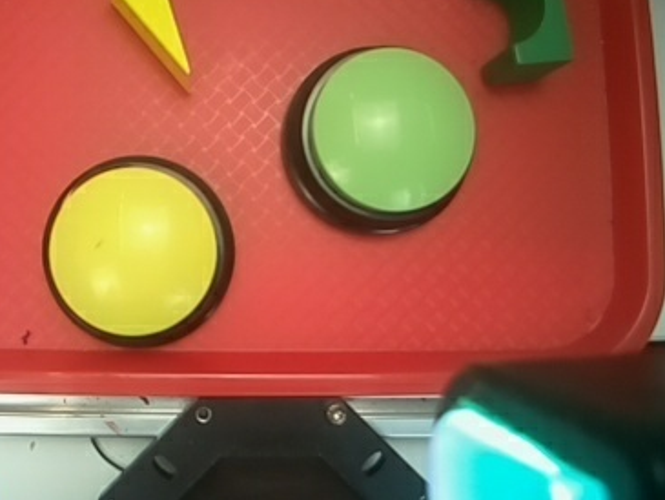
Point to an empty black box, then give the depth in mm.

Not in this picture

What is the Euclidean distance between the point at (153, 391) and the point at (587, 165)?

236 mm

The point at (405, 418) — depth?

291 mm

Is there a green button in view? (Y/N)

Y

